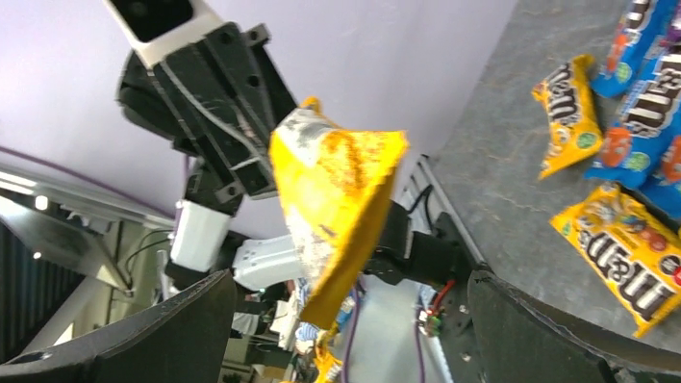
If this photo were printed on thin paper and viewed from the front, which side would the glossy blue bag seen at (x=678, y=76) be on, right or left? right
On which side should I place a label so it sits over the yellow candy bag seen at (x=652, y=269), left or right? right
